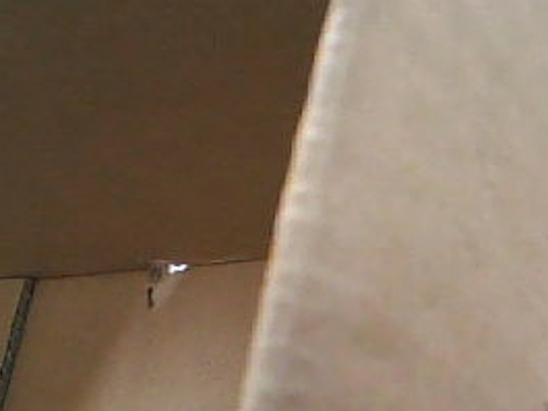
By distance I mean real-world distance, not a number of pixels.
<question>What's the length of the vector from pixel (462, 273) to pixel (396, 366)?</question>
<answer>Pixel (462, 273) and pixel (396, 366) are 1.5 centimetres apart.</answer>
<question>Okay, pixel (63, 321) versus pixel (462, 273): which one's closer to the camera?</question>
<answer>Comparing pixel (63, 321) with pixel (462, 273), the nearer to the camera is pixel (462, 273).</answer>
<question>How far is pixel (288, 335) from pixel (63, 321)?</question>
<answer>Straight-line distance, pixel (288, 335) to pixel (63, 321): 35.9 centimetres.</answer>
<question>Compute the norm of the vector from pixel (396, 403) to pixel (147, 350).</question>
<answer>The estimated distance from pixel (147, 350) to pixel (396, 403) is 32.3 centimetres.</answer>
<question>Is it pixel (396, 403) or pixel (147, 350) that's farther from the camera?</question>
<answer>Between pixel (396, 403) and pixel (147, 350), the object deeper in the scene is pixel (147, 350).</answer>
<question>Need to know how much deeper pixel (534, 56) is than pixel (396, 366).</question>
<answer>The distance from the camera to pixel (534, 56) exceeds that to pixel (396, 366) by 3.0 centimetres.</answer>
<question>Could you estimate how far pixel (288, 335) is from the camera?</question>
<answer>In this image, the depth of pixel (288, 335) is roughly 7.7 centimetres.</answer>
